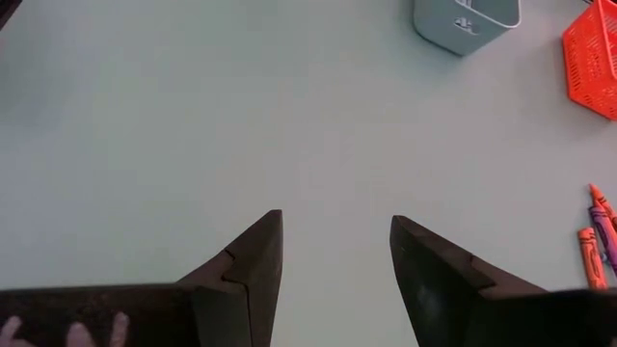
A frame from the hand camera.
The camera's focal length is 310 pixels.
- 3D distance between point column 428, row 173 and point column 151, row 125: 9.5 in
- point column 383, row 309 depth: 9.4 in
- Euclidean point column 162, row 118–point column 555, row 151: 17.0 in
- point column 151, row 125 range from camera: 8.8 in
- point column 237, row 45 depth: 10.8 in
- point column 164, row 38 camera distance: 9.9 in
